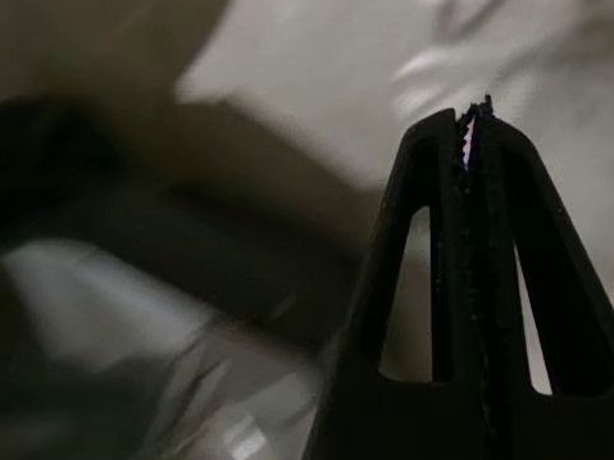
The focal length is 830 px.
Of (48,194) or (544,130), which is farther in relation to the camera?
(544,130)

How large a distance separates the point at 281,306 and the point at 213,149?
9.03 inches

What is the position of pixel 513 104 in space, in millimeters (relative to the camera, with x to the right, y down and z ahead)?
(158, -97, 619)

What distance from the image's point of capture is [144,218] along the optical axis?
0.505 m

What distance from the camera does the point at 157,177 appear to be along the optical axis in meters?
0.712

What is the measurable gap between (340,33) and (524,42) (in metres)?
0.137

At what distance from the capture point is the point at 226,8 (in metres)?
0.622

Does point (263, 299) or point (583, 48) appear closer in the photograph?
point (263, 299)

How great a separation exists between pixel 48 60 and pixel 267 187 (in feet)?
0.661

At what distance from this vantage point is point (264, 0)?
2.008 ft

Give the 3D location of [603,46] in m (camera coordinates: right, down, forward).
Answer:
(0.217, -0.135, 0.581)

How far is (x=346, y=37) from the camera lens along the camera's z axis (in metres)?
0.614

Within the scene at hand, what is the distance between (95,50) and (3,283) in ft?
0.776

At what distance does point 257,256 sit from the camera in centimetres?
50.6

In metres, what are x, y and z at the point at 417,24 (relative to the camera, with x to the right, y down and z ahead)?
(0.082, -0.153, 0.599)

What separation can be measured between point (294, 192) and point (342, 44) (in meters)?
0.138

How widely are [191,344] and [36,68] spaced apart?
1.015 feet

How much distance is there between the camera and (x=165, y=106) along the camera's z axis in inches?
26.61

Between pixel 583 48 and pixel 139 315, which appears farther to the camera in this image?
pixel 583 48

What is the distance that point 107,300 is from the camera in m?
0.492

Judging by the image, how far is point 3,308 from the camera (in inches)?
20.06
